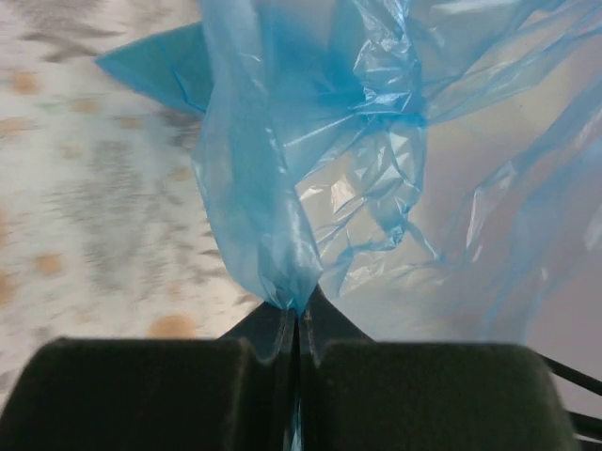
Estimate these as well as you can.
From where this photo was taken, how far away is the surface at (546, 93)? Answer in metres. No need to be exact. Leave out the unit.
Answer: 0.48
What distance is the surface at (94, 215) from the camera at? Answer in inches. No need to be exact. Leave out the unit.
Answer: 12
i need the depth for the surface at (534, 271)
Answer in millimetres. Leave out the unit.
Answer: 499
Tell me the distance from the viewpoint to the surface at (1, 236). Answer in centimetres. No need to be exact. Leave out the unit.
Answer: 26
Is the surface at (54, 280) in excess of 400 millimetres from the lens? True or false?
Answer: false
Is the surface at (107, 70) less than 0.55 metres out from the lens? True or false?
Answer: true
